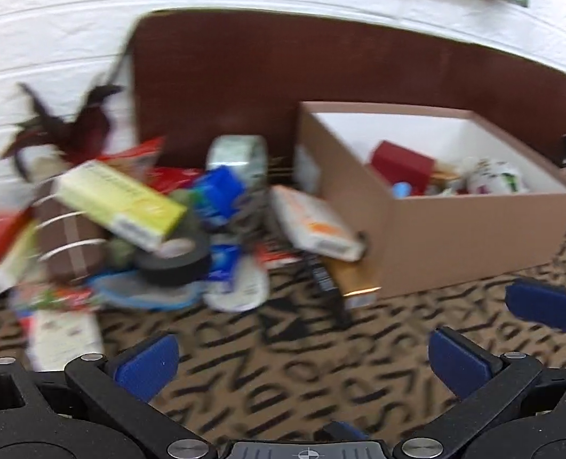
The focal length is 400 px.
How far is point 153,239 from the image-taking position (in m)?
0.34

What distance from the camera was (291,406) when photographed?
27.2 centimetres

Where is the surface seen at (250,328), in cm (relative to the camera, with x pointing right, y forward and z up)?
(-2.8, 33.6, -8.5)

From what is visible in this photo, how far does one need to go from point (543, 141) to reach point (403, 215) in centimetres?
58.0

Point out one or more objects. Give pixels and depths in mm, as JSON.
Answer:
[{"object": "blue block", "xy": [220, 188], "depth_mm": 415}, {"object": "white-and-orange packet", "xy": [316, 226], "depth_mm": 367}, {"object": "printed fabric pouch", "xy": [495, 180], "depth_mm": 451}, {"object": "brown box", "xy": [454, 228], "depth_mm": 346}, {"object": "dark brown board", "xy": [343, 64], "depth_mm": 506}, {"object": "yellow-green carton", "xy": [118, 201], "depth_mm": 346}]

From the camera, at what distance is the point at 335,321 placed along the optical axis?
0.34 metres

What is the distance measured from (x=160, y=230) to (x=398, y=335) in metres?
0.23

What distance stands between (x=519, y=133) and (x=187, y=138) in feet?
1.95

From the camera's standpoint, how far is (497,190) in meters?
0.44

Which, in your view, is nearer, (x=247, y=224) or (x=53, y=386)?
(x=53, y=386)

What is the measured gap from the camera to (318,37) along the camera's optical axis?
0.48 metres

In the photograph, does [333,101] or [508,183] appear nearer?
[508,183]

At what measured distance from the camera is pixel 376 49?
504 mm

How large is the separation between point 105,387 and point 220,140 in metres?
0.42

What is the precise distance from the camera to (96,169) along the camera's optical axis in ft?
1.21

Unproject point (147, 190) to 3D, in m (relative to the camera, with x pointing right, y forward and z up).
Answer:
(-0.136, 0.383, 0.040)

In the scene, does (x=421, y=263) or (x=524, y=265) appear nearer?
(x=421, y=263)

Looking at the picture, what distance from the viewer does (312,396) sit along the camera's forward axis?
0.918 feet
